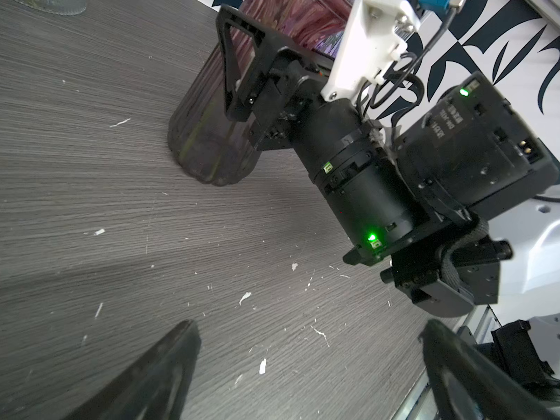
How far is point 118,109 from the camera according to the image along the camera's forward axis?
27.1 centimetres

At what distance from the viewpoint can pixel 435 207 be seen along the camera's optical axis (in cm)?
12.7

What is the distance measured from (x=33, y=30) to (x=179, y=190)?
0.206m

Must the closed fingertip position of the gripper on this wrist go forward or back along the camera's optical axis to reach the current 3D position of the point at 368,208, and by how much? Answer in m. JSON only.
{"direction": "forward", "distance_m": 0.051}

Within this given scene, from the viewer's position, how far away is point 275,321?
0.253 meters

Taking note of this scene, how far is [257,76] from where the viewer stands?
0.153m

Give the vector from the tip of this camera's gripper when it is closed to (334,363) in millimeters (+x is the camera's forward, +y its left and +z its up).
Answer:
(171, -53, -115)

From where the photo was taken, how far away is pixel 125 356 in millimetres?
184

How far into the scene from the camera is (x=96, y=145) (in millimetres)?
242

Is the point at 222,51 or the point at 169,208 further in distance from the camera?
the point at 169,208

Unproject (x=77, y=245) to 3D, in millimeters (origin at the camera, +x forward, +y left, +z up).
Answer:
(200, 152, -25)

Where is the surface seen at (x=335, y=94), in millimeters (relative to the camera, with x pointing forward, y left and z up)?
(155, -39, 74)

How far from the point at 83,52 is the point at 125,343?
0.289 m

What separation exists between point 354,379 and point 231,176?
0.264 metres

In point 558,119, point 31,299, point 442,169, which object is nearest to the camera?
point 442,169

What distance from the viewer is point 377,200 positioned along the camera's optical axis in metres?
0.144

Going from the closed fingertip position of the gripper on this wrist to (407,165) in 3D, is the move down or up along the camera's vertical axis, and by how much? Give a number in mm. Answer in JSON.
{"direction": "up", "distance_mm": 72}

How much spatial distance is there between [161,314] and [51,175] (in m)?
0.137

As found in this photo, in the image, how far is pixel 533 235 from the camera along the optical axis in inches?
5.24

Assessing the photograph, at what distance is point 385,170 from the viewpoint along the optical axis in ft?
0.479

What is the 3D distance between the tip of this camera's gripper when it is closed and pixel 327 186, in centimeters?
9.7

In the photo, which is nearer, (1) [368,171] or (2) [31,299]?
(1) [368,171]

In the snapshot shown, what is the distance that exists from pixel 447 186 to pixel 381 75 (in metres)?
0.085

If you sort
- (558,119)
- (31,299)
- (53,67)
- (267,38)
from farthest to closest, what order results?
(558,119) → (53,67) → (31,299) → (267,38)

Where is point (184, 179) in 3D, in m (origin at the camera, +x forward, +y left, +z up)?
(0.275, 0.104, 0.033)

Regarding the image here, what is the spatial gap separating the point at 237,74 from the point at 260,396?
254 mm

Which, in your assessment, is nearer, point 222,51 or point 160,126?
point 222,51
